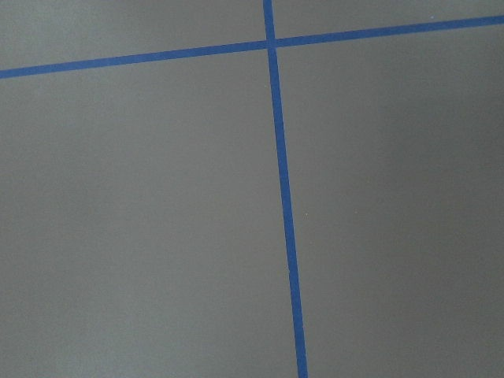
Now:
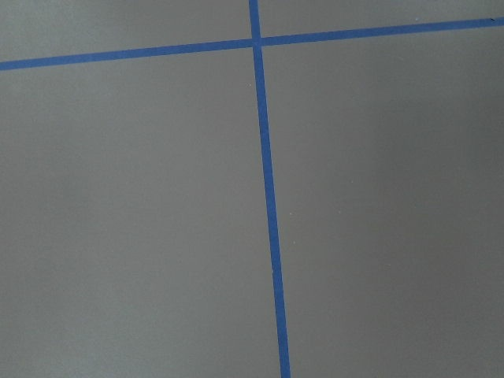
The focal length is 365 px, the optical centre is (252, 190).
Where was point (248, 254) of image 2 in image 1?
[264, 254]
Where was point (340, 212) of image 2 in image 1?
[356, 212]
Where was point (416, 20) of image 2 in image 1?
[432, 18]
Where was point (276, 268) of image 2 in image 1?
[292, 268]
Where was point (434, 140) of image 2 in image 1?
[451, 139]
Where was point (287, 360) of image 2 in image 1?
[304, 360]
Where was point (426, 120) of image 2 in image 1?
[443, 118]
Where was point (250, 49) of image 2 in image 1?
[265, 50]
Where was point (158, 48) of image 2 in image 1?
[174, 51]
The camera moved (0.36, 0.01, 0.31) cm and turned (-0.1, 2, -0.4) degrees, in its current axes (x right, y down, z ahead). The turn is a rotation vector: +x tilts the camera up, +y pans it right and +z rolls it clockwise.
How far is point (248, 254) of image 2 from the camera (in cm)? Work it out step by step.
In image 1: (264, 254)
Lens distortion: small
Corrected for the turn = (264, 254) rotated by (0.1, -2, 0.4) degrees = (251, 253)
Disparity in x = 251 - 248 = 3 px, too small to triangulate
Depth ~ 39.9 cm
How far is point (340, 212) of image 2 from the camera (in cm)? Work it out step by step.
In image 1: (356, 212)
Lens distortion: small
Corrected for the turn = (356, 212) rotated by (0.1, -2, 0.4) degrees = (342, 212)
Disparity in x = 342 - 340 = 2 px, too small to triangulate
Depth ~ 39.9 cm
